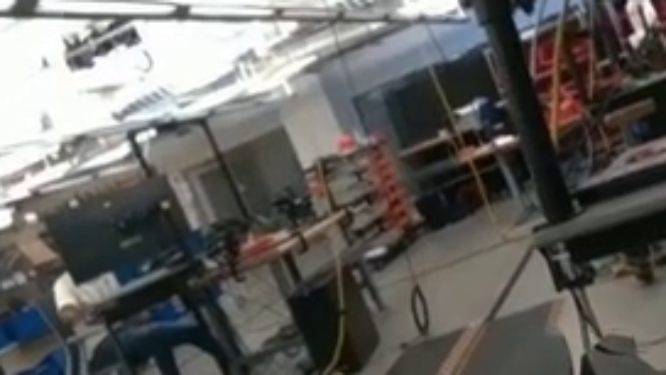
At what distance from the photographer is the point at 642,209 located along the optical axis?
41.82 inches

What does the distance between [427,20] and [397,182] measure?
118.6 centimetres

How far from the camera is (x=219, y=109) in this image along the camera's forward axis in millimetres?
5845

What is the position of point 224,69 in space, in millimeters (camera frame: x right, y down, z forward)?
(-718, -811, 5850)

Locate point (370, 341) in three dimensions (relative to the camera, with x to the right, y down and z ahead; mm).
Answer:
(251, 977, 5046)

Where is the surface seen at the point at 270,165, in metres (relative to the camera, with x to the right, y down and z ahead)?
(-0.401, -0.148, 5.741)

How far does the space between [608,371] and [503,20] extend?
111.1cm

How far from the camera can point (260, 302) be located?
540.4 cm

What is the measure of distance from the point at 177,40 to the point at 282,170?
1118 millimetres

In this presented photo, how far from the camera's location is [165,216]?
17.052ft

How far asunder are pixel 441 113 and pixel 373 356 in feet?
6.377

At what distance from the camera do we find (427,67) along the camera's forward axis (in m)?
5.842

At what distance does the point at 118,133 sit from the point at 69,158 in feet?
1.159

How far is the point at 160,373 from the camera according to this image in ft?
17.904

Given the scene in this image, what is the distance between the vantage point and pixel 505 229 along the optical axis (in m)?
6.022

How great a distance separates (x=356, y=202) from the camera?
5796 mm

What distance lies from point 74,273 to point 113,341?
0.504 m

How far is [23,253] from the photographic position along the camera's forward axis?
5762 millimetres
